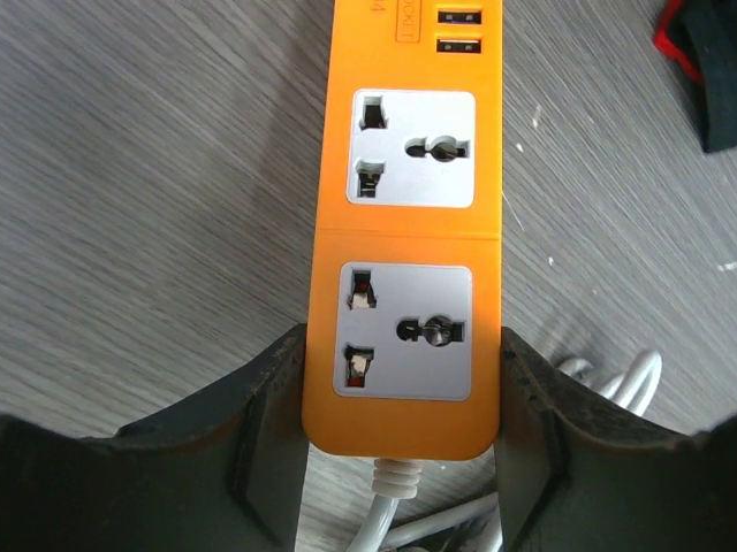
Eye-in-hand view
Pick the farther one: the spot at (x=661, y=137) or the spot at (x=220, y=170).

the spot at (x=661, y=137)

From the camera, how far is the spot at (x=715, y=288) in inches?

11.7 inches

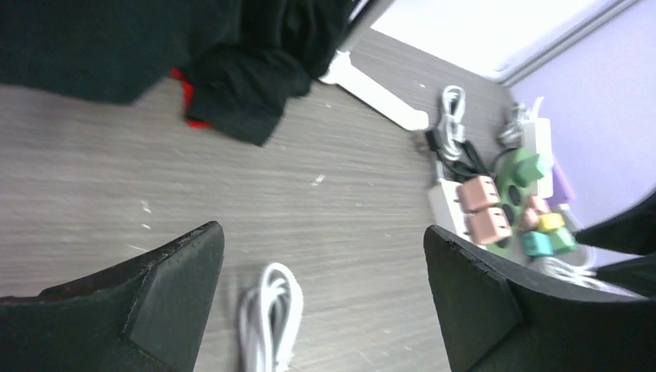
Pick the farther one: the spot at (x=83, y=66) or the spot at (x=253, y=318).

the spot at (x=253, y=318)

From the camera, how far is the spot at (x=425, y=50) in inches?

27.5 inches

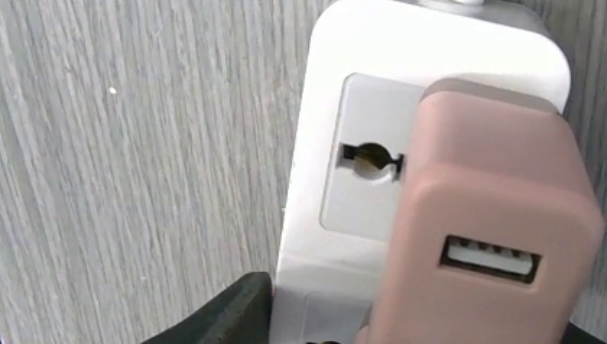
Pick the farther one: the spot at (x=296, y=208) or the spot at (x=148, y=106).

the spot at (x=148, y=106)

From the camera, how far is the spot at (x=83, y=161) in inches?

7.2 inches

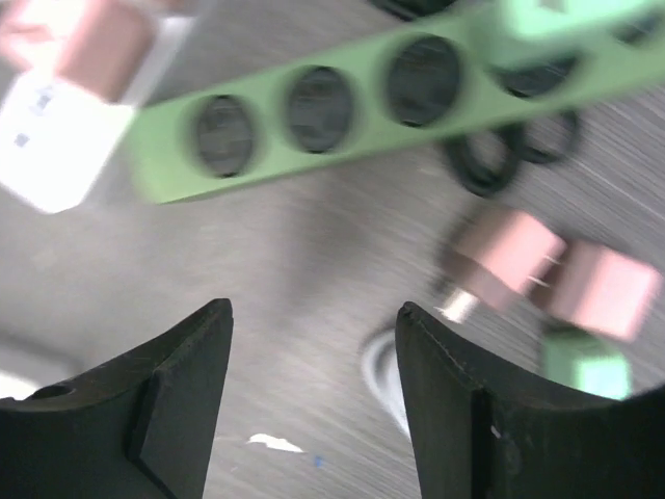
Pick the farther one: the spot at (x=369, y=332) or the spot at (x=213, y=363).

the spot at (x=369, y=332)

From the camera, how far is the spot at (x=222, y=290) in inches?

9.8 inches

